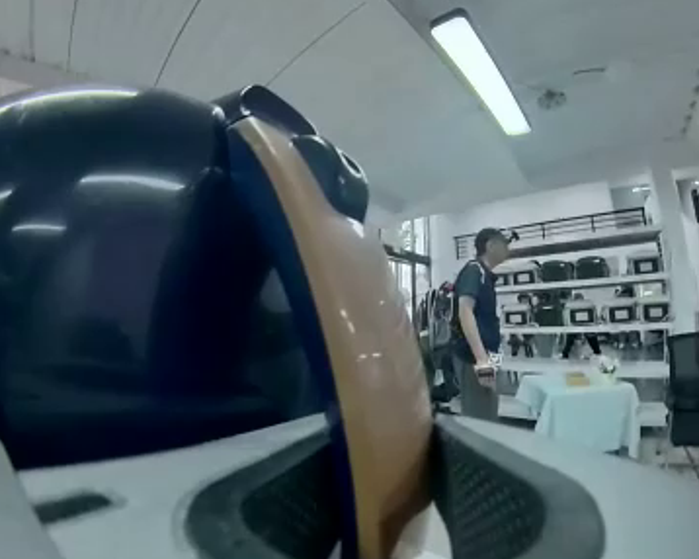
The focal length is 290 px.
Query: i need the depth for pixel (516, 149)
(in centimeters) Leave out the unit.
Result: 250
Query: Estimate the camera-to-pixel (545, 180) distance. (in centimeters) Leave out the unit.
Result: 277
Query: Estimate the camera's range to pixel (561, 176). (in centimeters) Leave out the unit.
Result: 264
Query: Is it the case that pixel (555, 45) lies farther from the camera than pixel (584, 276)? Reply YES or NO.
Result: NO
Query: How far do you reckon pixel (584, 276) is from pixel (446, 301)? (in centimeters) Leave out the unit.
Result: 157
